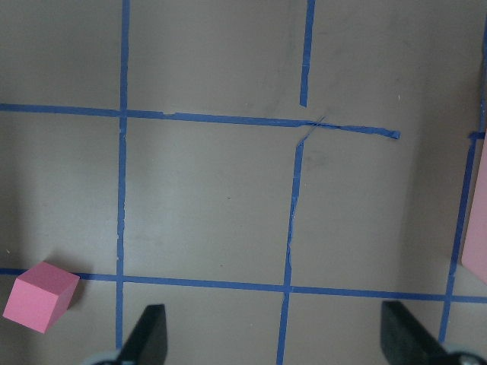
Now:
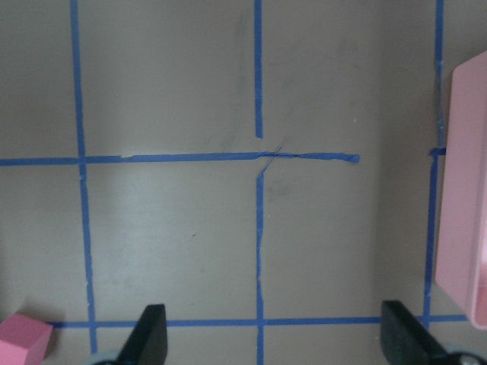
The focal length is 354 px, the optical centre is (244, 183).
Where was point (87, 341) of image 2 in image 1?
[113, 293]
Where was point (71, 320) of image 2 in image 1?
[98, 272]
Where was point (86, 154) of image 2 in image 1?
[128, 108]
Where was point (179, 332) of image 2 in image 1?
[207, 293]
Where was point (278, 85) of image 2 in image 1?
[327, 54]
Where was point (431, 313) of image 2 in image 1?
[454, 293]
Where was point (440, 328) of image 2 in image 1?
[462, 308]
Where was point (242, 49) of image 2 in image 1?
[295, 15]
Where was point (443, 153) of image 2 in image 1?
[481, 137]
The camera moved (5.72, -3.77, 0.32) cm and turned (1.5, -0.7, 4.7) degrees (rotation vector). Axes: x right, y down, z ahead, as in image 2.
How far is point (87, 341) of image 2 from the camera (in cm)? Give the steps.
In image 1: (113, 293)
Lens distortion: small
Without the rotation = (113, 293) rotated by (-1.5, 0.7, -4.7) degrees = (127, 313)
Shift in x = 127 - 87 = 40 px
Pixels from centre = 127 - 244 = -117 px
Depth = (focal length × move right - pixels from centre × move ahead) / shift = (354 × 5.72 - (-117) × 0.32) / 40 = (2024.88 - (-37.44)) / 40 = 2062.32 / 40 = 51.6 cm
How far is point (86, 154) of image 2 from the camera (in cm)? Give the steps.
In image 1: (128, 108)
Lens distortion: small
Without the rotation = (128, 108) rotated by (-1.5, 0.7, -4.7) degrees = (128, 127)
Shift in x = 128 - 86 = 42 px
Pixels from centre = 128 - 244 = -116 px
Depth = (focal length × move right - pixels from centre × move ahead) / shift = (354 × 5.72 - (-116) × 0.32) / 42 = (2024.88 - (-37.12)) / 42 = 2062 / 42 = 49.1 cm
